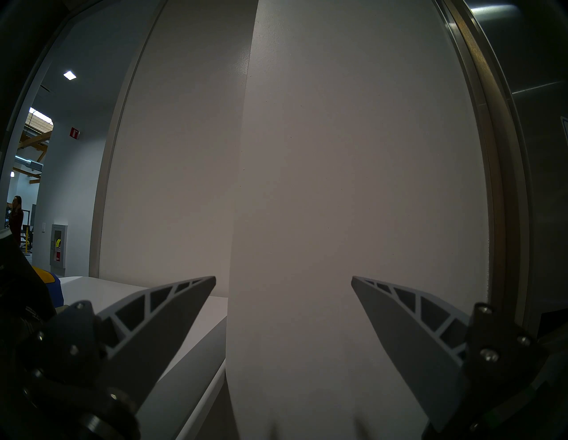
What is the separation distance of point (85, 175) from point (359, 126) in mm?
3223

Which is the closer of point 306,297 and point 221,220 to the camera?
point 306,297

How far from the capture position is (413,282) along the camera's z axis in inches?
8.12

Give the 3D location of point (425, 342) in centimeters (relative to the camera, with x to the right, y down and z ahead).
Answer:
(4.5, 3.9, 6.1)

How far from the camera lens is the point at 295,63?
237 mm

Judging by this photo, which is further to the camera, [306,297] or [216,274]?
[216,274]

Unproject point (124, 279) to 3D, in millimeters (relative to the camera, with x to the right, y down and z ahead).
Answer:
(-398, 148, 492)

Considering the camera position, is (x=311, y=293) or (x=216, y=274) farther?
(x=216, y=274)

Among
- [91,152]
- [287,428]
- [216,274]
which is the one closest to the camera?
[287,428]

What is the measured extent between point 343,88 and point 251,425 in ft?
1.253

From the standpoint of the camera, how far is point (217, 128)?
1.717 feet

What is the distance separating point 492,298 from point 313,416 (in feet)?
0.761

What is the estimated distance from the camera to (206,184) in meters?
0.510

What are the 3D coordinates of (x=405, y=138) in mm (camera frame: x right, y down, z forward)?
(135, -90, 223)

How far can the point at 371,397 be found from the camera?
0.633ft

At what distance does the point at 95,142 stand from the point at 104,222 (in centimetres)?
272.5

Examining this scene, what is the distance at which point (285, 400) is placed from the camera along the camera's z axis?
19.6cm

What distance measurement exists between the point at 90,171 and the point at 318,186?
3.146 metres

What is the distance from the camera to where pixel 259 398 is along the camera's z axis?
19.7cm

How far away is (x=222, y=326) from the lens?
0.284m

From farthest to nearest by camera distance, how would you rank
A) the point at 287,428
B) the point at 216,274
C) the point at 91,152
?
the point at 91,152 > the point at 216,274 > the point at 287,428

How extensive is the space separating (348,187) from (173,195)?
0.445 metres

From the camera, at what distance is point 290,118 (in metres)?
0.227
